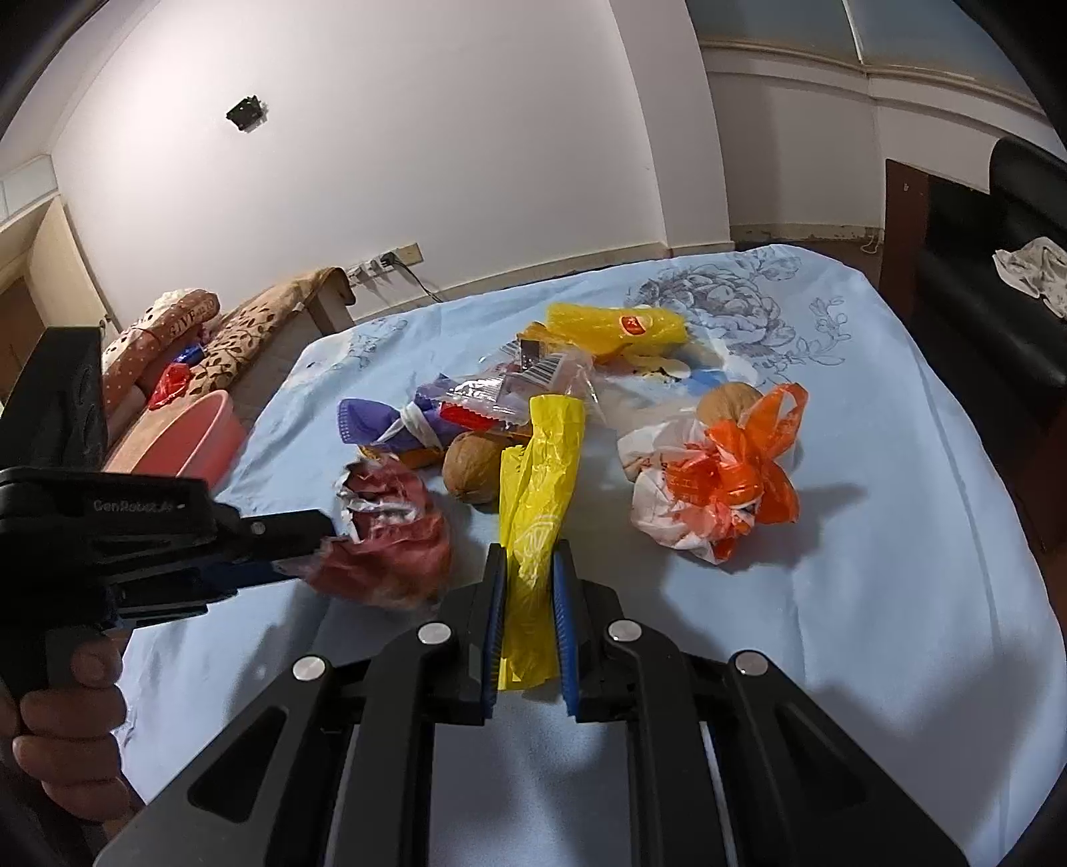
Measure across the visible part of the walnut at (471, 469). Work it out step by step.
True size ≈ 3.1 cm
Edges: (467, 503), (476, 435)
Size in the image = sqrt((476 - 467)^2 + (503 - 435)^2) = 69 px
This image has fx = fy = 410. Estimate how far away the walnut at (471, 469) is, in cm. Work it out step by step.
Distance from the camera = focal length * true size / size in the image = 410 * 3.1 / 69 = 18.4 cm
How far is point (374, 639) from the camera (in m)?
0.15
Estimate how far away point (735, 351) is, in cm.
21.9
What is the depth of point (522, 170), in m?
1.32
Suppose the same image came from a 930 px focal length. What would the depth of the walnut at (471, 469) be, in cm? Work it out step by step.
Distance from the camera = focal length * true size / size in the image = 930 * 3.1 / 69 = 41.8 cm
